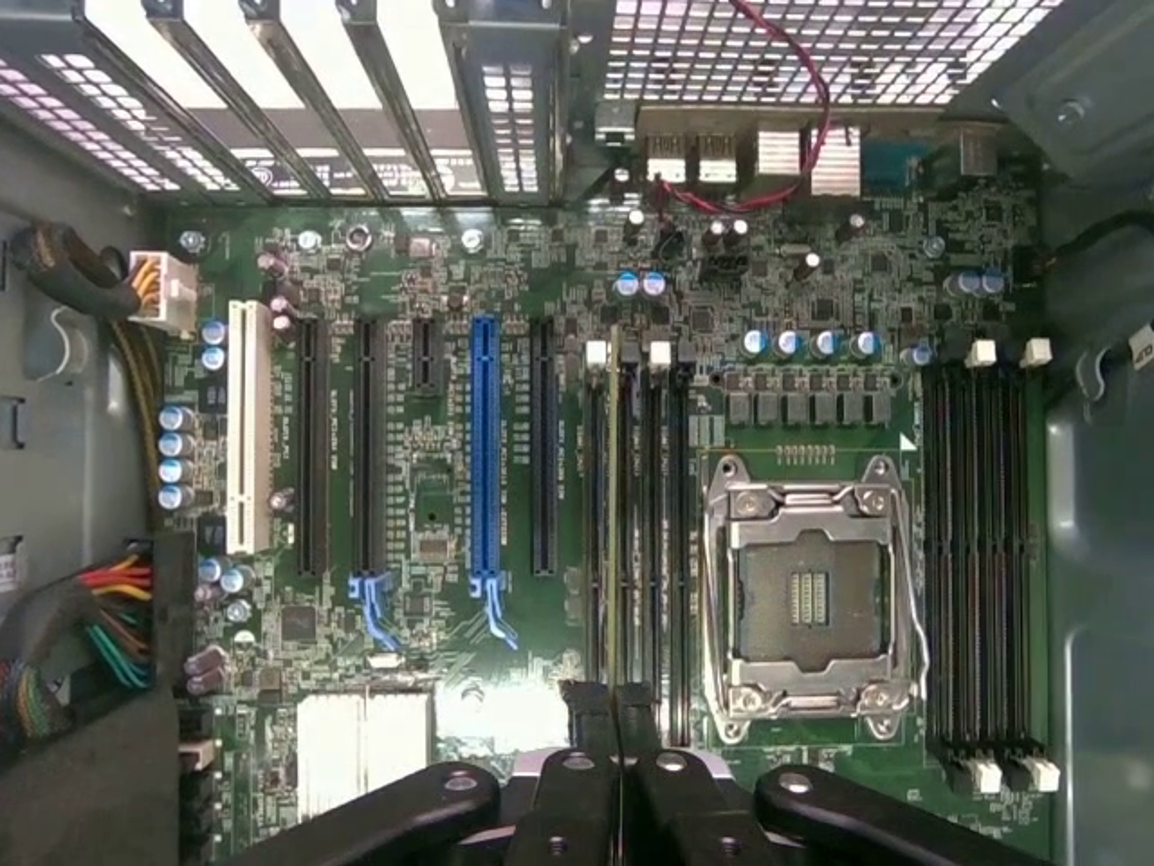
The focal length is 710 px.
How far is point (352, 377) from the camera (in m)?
0.257
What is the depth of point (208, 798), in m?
0.249
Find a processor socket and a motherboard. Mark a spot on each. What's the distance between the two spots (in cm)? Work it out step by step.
Processor socket: at (812, 630), depth ≈ 25.8 cm
Motherboard: at (502, 455), depth ≈ 25.8 cm
Difference across the image ≈ 13.0 cm
Depth difference = 25.8 − 25.8 = 0.0 cm
Distance = √(difference across the image² + depth difference²) = √(13.0² + 0.0²) = 13.0 cm
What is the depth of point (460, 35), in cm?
15.5
